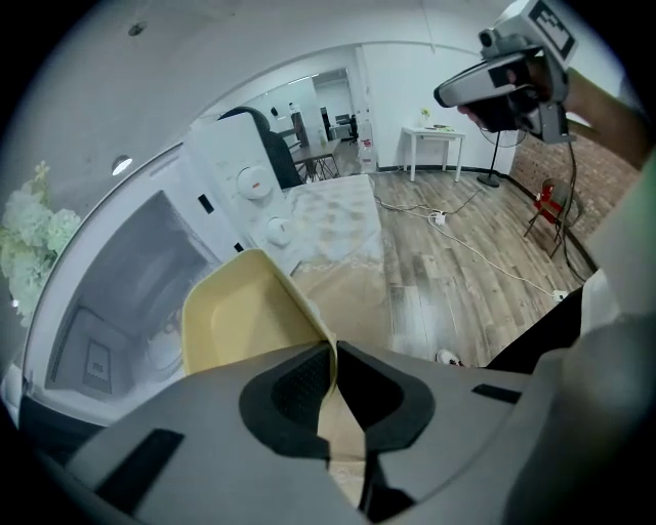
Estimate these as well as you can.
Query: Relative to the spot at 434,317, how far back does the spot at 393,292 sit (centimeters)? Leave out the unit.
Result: 18.6
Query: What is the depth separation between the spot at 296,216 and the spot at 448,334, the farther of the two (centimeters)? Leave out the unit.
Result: 35.2
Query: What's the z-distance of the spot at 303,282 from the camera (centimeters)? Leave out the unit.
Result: 27.8
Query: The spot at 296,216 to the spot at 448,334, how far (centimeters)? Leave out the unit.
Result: 107.8
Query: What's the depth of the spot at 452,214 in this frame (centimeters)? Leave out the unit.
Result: 146.6
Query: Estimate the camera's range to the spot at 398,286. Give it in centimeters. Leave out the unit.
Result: 109.3
